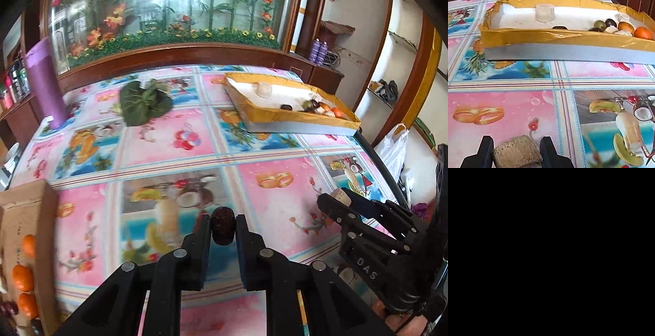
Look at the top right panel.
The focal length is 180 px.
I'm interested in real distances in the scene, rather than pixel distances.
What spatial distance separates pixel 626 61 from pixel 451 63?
256mm

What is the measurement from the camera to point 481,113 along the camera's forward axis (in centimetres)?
17.3

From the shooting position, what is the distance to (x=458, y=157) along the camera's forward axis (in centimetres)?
13.5

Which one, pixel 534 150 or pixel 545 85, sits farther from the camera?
pixel 545 85

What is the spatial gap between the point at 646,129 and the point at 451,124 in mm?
202

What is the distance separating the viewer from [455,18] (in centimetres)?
36.7

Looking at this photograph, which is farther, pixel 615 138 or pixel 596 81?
pixel 596 81

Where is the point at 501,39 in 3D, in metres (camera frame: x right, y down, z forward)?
(-0.059, -0.055, 0.211)

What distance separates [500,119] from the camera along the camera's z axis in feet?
0.56

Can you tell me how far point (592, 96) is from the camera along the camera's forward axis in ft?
0.66

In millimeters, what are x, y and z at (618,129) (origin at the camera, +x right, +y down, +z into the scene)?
(69, 44, 170)

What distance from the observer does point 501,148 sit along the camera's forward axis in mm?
103

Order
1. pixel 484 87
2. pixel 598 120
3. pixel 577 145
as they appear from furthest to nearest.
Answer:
pixel 484 87 → pixel 598 120 → pixel 577 145

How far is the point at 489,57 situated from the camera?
0.764ft

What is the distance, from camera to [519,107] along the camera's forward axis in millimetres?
183

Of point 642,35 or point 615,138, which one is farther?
point 642,35

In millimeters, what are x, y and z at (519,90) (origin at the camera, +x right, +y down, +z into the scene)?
(-36, 8, 200)

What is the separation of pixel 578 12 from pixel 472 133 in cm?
32.1

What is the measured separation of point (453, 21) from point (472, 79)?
0.24m

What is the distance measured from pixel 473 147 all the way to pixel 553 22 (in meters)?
0.28

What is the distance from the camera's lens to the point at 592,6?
1.217 ft

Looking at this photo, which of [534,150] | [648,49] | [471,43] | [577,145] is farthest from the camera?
[471,43]

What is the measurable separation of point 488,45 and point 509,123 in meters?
0.11
